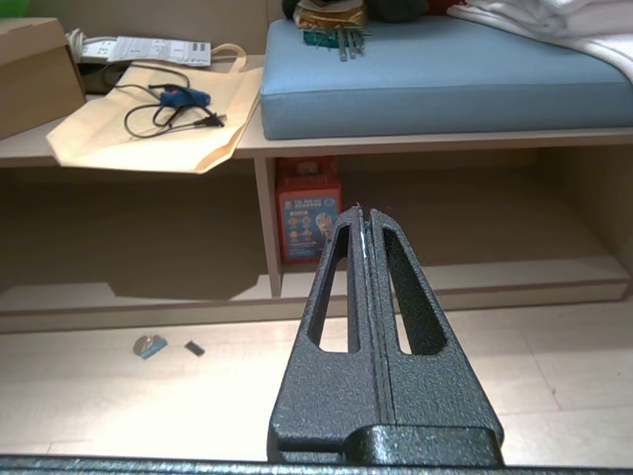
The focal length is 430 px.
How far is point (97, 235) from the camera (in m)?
1.029
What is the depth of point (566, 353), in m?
0.864
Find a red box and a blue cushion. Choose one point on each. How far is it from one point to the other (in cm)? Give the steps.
Red box: at (308, 200), depth ≈ 87.2 cm
Blue cushion: at (449, 76), depth ≈ 66.5 cm
Gap across the image ≈ 28.5 cm
Depth gap = 87.2 - 66.5 = 20.7 cm
Straight-line distance = √(gap across the image² + depth gap²) = √(28.5² + 20.7²) = 35.2 cm
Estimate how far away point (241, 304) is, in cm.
88.8
